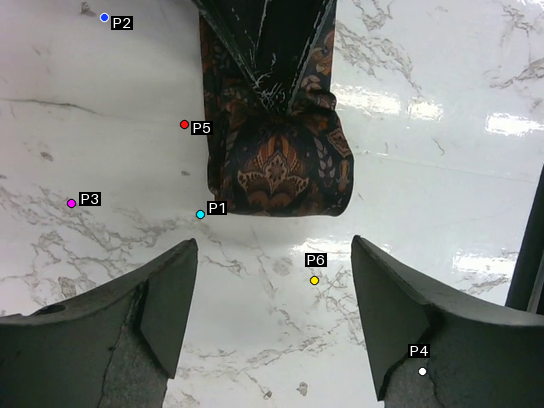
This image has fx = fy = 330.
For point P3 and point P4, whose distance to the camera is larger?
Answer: point P3
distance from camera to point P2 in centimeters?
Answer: 18.3
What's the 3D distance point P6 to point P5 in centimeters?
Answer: 12.8
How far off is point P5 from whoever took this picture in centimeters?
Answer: 19.7
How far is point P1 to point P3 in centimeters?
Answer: 7.6
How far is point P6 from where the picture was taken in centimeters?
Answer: 22.3
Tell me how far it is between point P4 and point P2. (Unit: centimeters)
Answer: 22.0
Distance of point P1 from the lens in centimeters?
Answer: 20.7
